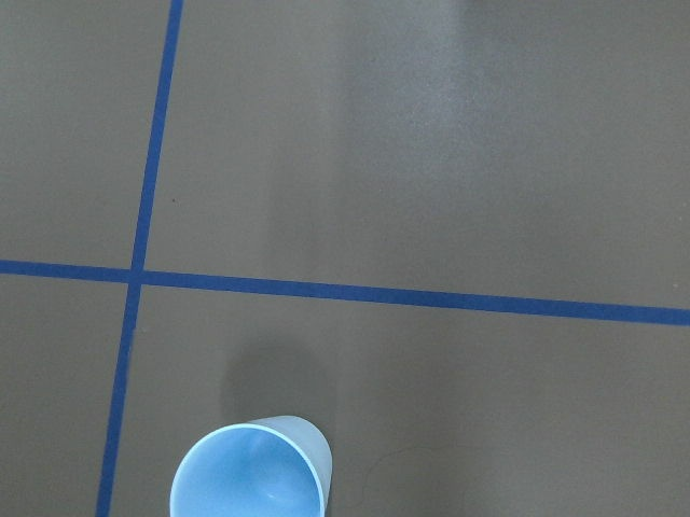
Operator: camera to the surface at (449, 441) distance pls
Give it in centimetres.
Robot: It's roughly 30.9 centimetres from the lens.
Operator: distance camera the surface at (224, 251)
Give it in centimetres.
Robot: 34.6 centimetres or so.
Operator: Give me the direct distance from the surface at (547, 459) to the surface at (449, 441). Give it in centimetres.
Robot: Estimated: 5.9 centimetres.
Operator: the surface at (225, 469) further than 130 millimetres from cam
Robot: yes
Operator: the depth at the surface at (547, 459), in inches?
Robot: 11.8 inches.
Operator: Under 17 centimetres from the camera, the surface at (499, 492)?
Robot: no
